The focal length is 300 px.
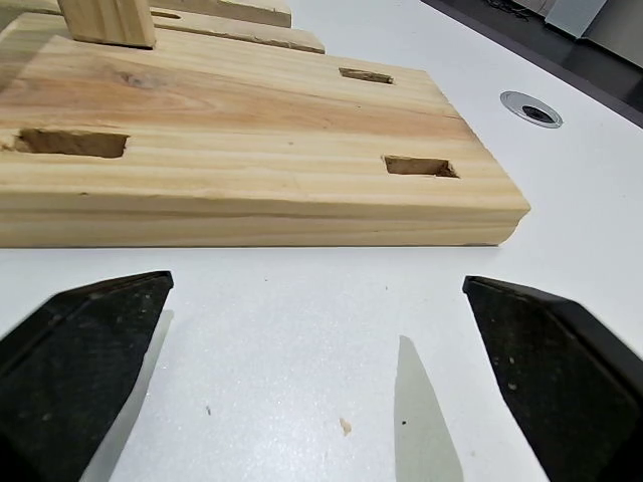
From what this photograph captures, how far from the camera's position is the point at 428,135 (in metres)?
0.162

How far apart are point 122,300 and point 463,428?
0.110 metres

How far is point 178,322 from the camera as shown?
0.105 meters

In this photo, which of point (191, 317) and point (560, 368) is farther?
point (191, 317)

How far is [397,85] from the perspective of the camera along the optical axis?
0.193 m

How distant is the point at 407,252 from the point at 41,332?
0.426ft

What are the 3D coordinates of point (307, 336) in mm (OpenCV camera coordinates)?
(-4, 28, 111)

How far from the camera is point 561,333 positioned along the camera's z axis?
0.060 m

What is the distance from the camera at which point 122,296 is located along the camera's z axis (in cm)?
7.2

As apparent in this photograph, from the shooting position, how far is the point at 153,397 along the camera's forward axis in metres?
0.091

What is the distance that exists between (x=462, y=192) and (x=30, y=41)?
0.215 metres

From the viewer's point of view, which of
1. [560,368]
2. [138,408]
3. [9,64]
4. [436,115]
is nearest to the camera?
[560,368]

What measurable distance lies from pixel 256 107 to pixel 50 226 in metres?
0.096

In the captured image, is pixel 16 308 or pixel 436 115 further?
pixel 436 115

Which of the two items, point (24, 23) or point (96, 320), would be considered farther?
point (24, 23)

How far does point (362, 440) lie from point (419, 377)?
0.101 feet

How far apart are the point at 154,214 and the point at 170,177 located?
0.014m

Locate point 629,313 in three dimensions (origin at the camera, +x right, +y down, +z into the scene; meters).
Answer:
(0.154, 0.027, 0.150)

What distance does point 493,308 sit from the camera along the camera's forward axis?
0.269 feet

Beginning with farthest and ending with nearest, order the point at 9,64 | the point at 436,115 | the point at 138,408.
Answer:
the point at 436,115 → the point at 9,64 → the point at 138,408

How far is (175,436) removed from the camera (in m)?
0.086

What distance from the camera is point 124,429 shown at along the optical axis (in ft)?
0.277

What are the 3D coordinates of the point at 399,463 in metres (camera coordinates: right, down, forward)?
(0.024, 0.061, 0.092)
